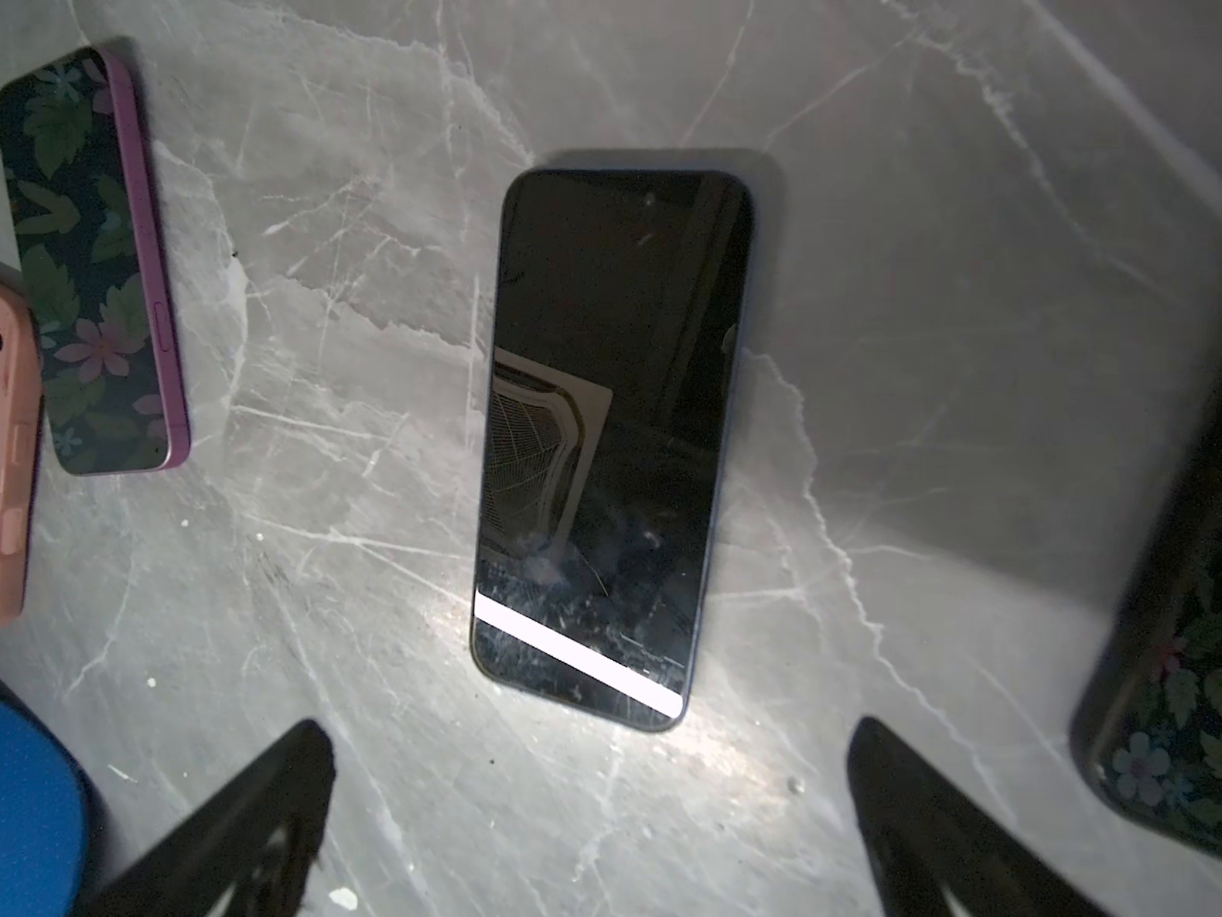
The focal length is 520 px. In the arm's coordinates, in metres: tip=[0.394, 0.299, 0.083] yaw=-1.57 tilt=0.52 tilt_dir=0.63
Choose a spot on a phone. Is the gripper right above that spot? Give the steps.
Phone: pixel (66, 111)
Spot straight below the gripper: (641, 623)
Error right in the image ~ -0.215 m
Error up in the image ~ 0.162 m
Image right, in the arm's axes = (cos(yaw), sin(yaw)) = (cos(-1.57), sin(-1.57)) = (0.001, -1.000)
Image up, in the arm's axes = (-sin(yaw), cos(yaw)) = (1.000, 0.001)
Move = error right * image right + error up * image up = -0.215 * (0.001, -1.000) + 0.162 * (1.000, 0.001) = (0.162, 0.215) m
Goal = tip + move = (0.394, 0.299) + (0.162, 0.215) = (0.556, 0.514) m
Distance to move = sqrt(0.162**2 + 0.215**2) = 0.269 m
Lined up (within 0.02 m)? 0.269 >= 0.02, so no
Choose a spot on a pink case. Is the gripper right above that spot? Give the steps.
Pink case: pixel (124, 94)
Spot straight below the gripper: (641, 623)
Error right in the image ~ -0.190 m
Error up in the image ~ 0.165 m
Image right, in the arm's axes = (cos(yaw), sin(yaw)) = (cos(-1.57), sin(-1.57)) = (0.001, -1.000)
Image up, in the arm's axes = (-sin(yaw), cos(yaw)) = (1.000, 0.001)
Move = error right * image right + error up * image up = -0.190 * (0.001, -1.000) + 0.165 * (1.000, 0.001) = (0.165, 0.190) m
Goal = tip + move = (0.394, 0.299) + (0.165, 0.190) = (0.559, 0.489) m
Distance to move = sqrt(0.165**2 + 0.190**2) = 0.252 m
Lined up (within 0.02 m)? 0.252 >= 0.02, so no
